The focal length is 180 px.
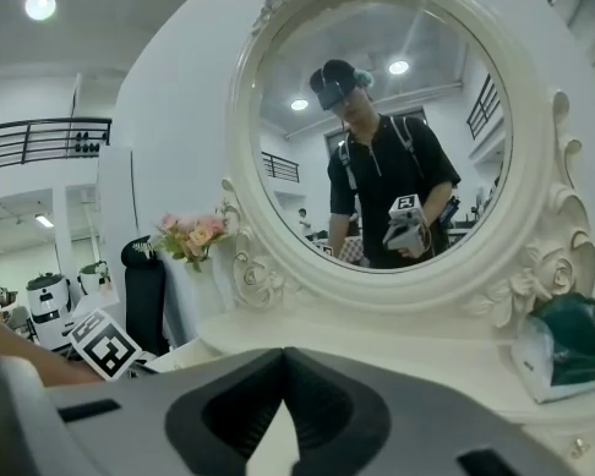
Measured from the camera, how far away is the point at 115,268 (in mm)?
911

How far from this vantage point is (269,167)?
0.384 metres

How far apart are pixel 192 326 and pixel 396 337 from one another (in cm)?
88.5

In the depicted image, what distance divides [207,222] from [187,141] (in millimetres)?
393

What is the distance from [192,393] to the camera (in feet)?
0.151

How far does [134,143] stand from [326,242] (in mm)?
1618

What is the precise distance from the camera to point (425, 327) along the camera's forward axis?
22.5 centimetres

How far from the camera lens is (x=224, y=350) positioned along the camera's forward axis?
0.893 ft

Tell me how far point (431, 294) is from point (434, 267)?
0.125 feet

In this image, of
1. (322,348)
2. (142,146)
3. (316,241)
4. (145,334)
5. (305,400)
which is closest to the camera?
(305,400)

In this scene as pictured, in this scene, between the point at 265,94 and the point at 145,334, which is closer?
the point at 265,94

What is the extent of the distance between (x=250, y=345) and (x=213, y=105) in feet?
1.988

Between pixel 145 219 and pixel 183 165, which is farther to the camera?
pixel 145 219

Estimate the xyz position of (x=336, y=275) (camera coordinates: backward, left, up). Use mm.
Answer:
(-287, -62, -60)

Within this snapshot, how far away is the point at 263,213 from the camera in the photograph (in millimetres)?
357

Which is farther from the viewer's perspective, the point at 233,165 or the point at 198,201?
the point at 198,201

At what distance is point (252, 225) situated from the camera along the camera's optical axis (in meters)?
0.369

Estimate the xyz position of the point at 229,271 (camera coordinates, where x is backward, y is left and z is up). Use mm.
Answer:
(-462, 180, -86)

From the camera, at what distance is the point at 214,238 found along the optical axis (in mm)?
371

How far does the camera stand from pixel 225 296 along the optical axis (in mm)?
470

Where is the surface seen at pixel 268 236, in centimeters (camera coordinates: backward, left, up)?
(-34.8, 5.5, 0.3)

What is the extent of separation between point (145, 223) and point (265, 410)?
129.6 centimetres

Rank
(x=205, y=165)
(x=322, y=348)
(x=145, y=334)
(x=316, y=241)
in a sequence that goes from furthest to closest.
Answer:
(x=145, y=334)
(x=205, y=165)
(x=316, y=241)
(x=322, y=348)
